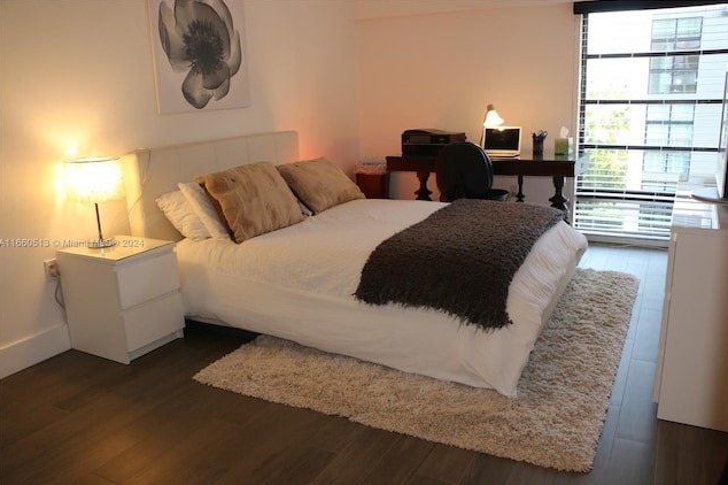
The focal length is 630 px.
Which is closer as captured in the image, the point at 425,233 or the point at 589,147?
the point at 425,233

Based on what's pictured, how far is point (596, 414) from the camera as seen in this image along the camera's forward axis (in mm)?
2550

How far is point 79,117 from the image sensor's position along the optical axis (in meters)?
3.32

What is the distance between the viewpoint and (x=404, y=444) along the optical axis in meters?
2.40

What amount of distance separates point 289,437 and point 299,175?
6.74 ft

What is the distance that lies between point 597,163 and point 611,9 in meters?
1.20

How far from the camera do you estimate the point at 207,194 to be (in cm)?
359

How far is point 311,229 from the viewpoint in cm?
360

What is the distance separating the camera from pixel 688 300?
2416 mm

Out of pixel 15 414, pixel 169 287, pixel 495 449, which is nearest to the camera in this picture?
pixel 495 449

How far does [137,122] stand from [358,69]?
2745 millimetres

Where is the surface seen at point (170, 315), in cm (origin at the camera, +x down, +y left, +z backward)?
(39, 104, -338)

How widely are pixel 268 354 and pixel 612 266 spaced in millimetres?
2634

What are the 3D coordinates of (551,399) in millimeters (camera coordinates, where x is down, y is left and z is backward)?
(667, -799, -2665)

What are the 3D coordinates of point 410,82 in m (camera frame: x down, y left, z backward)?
(-1.46, -0.42, -5.70)

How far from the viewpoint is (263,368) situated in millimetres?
3057

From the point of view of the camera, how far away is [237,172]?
363 cm

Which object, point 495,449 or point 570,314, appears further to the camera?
point 570,314

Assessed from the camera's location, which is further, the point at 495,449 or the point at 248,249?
the point at 248,249

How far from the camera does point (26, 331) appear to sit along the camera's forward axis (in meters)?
3.19

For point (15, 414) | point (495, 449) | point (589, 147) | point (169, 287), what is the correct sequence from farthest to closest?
point (589, 147)
point (169, 287)
point (15, 414)
point (495, 449)

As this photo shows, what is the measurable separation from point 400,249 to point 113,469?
1.53m

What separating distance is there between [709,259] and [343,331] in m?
1.61
